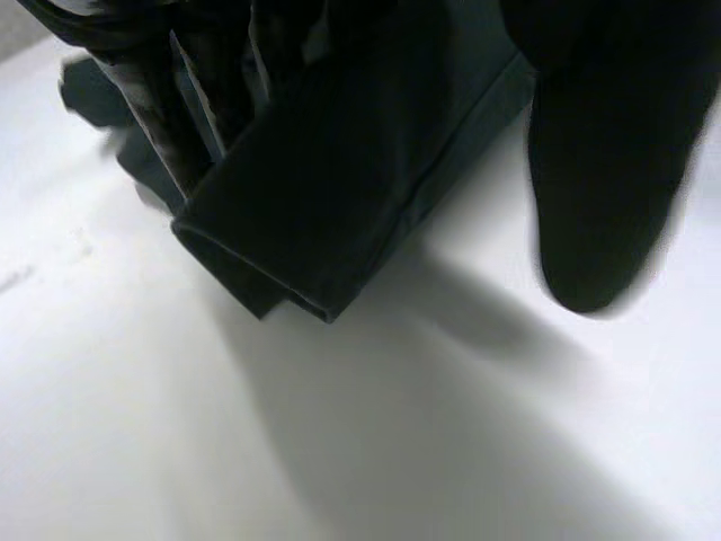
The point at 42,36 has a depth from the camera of 63 centimetres.
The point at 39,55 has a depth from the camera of 59 centimetres.
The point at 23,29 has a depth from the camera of 61 centimetres.
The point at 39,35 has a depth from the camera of 63 centimetres.
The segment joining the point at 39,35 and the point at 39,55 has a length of 7 centimetres.
